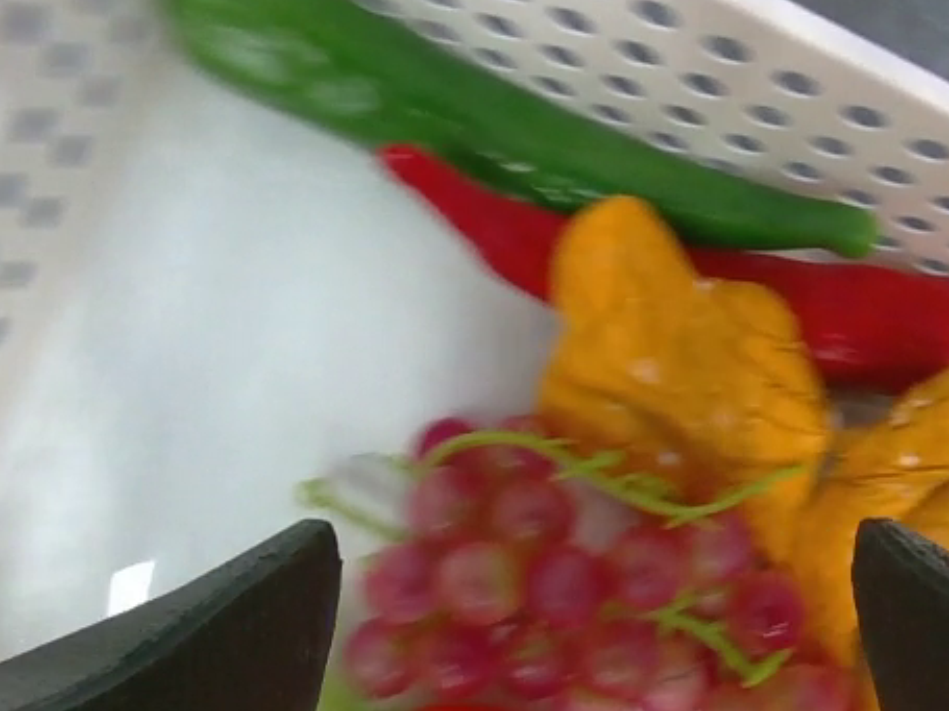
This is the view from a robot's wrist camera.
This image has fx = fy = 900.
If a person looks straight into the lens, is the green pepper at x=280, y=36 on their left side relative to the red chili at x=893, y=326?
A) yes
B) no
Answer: B
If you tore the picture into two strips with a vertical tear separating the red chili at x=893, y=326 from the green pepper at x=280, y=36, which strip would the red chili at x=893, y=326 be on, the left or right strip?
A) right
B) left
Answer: A
